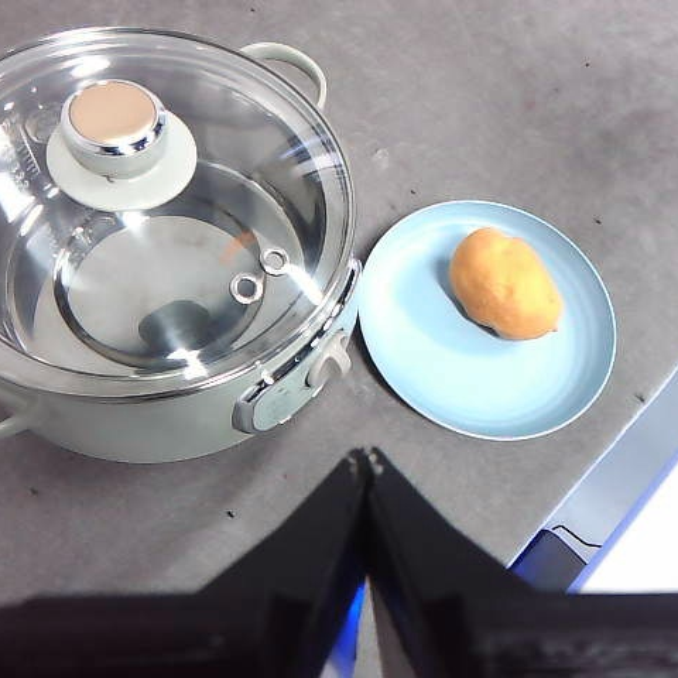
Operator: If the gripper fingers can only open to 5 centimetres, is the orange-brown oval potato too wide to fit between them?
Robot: Yes.
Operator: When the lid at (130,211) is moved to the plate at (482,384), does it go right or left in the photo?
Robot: right
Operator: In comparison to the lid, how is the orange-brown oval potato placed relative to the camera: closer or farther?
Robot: farther
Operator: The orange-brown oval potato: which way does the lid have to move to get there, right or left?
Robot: right
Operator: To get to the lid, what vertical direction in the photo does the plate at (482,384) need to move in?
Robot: up
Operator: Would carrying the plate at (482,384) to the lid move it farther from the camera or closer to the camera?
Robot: closer
